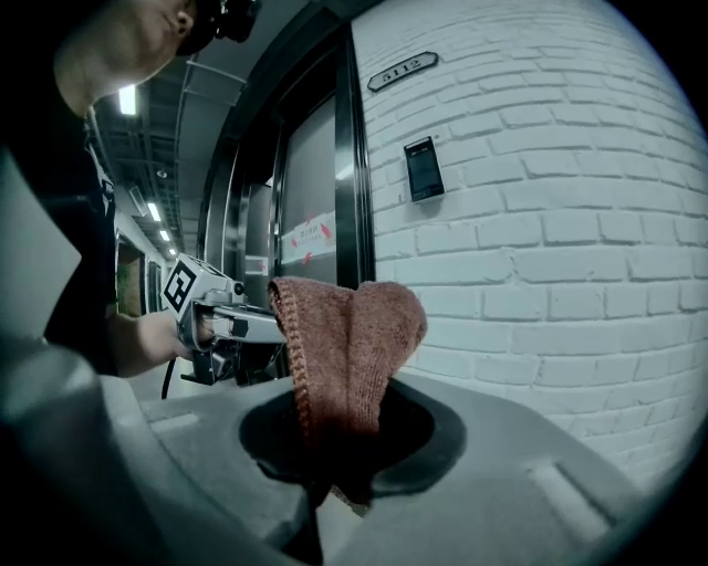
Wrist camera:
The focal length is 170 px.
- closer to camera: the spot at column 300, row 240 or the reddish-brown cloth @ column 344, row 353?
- The reddish-brown cloth @ column 344, row 353
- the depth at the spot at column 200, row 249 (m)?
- 1.734 m
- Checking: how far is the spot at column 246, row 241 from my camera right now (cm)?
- 177.2 cm
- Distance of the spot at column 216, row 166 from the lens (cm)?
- 172.3 cm
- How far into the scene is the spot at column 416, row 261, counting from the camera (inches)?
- 13.7 in
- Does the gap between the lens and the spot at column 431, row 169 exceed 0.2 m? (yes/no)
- Yes
